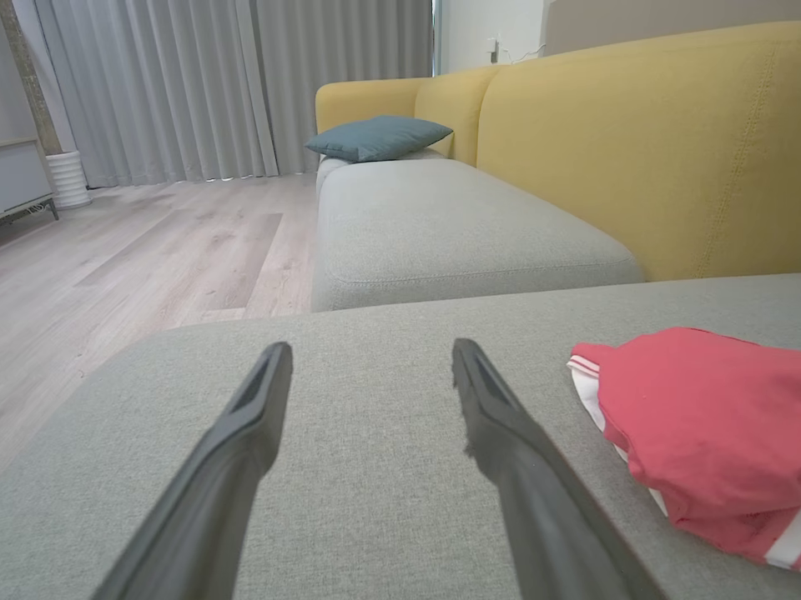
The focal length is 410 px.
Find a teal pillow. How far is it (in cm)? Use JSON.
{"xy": [379, 138], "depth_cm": 163.1}
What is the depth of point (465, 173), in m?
1.264
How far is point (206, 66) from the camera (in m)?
3.148
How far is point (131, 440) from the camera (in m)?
0.309
